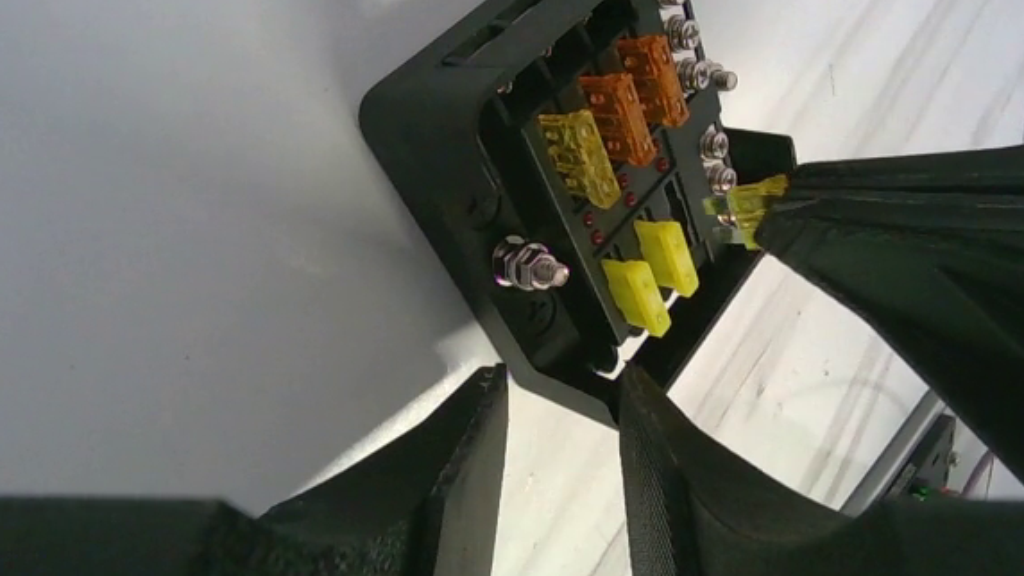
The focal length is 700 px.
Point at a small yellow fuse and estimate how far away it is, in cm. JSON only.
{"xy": [575, 151], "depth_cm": 12.4}
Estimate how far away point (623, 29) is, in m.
0.131
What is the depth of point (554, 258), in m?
0.130
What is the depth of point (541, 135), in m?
0.123
